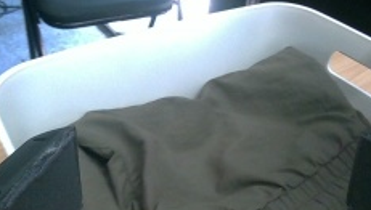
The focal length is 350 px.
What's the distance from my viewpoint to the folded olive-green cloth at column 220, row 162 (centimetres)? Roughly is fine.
The folded olive-green cloth at column 220, row 162 sits about 26 cm away.

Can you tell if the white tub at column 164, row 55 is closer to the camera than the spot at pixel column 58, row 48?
Yes

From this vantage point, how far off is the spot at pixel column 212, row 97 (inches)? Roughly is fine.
The spot at pixel column 212, row 97 sits about 12 in away.

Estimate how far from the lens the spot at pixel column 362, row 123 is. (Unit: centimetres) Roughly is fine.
Maybe 28 cm.

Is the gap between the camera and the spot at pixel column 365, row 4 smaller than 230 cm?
Yes

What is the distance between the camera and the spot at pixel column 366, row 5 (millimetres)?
Maybe 1207 mm.

